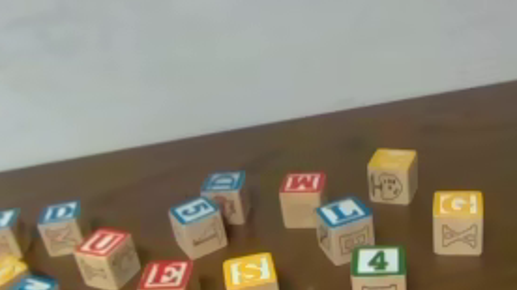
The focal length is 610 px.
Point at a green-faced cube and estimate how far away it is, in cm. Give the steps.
Pixel: (379, 261)
Opposite edges: (353, 282), (405, 282)
Apparent size = 405 - 353 = 52 px
True size: about 2.9 cm
Distance = focal length * true size / apparent size = 610 * 2.9 / 52 = 34.0 cm
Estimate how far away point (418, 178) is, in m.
0.479
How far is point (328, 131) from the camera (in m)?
0.579
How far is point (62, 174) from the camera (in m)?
0.602
